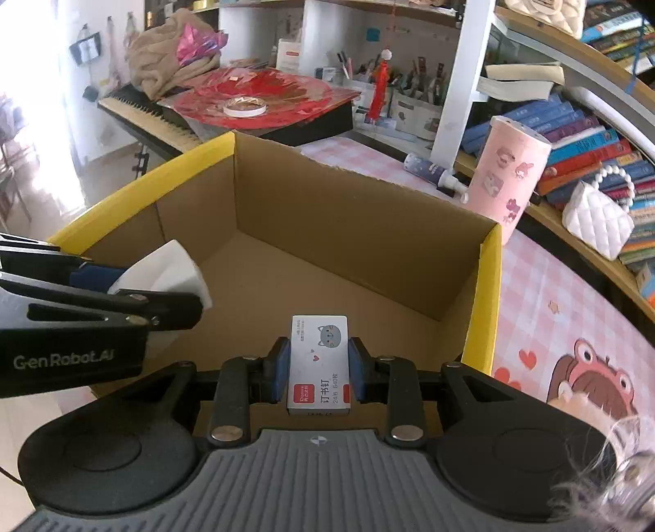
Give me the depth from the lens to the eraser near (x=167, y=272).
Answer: Approx. 5.6 in
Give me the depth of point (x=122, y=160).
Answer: Approx. 77.8 in
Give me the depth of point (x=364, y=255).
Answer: Approx. 10.9 in
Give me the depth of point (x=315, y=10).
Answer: Approx. 20.9 in
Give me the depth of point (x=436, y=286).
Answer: Approx. 10.1 in
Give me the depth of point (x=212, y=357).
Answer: Approx. 9.1 in
